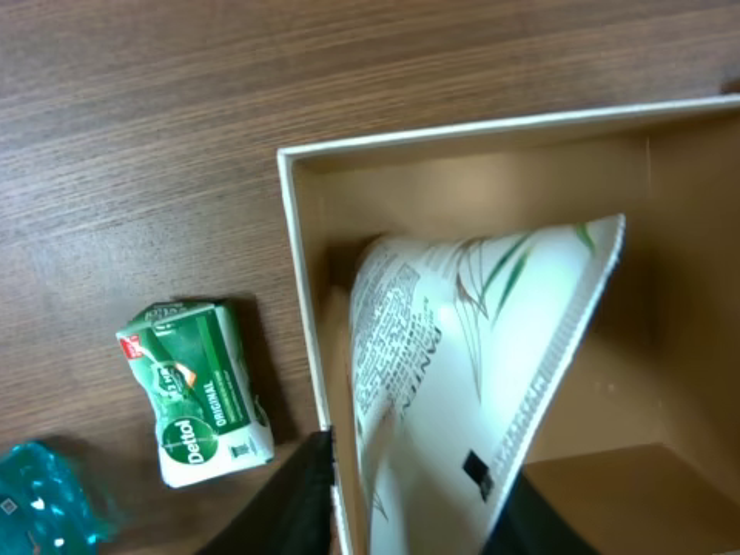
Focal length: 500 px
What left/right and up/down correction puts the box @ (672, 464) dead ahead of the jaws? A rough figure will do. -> Right by 148 mm, down by 139 mm
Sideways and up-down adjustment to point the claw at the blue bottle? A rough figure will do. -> Left by 184 mm, down by 133 mm
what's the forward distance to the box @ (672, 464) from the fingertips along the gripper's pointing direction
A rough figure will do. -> Around 129 mm
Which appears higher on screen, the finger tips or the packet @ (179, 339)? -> The packet @ (179, 339)
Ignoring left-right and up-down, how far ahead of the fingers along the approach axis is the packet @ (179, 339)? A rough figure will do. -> Around 135 mm
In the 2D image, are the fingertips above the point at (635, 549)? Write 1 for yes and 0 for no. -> 1
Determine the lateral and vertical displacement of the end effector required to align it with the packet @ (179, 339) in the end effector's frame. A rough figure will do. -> Left by 110 mm, down by 62 mm
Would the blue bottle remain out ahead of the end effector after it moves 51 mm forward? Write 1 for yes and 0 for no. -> 1
